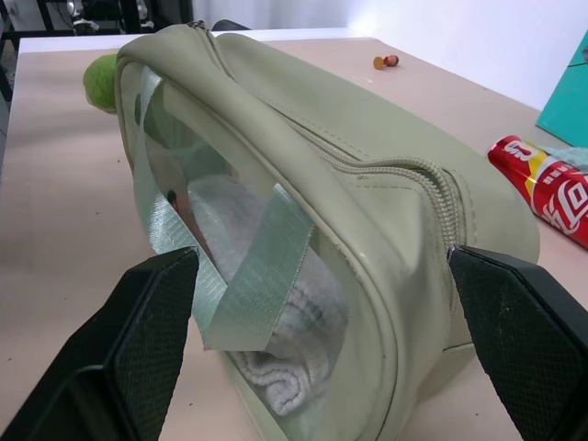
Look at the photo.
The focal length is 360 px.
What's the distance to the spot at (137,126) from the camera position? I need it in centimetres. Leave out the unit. 19.9
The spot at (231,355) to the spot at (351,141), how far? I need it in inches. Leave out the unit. 5.6
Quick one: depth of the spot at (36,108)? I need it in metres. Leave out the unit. 0.463
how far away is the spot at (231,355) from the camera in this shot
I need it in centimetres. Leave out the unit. 21.3
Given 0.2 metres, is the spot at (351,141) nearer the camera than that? yes
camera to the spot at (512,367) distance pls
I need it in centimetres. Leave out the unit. 7.3
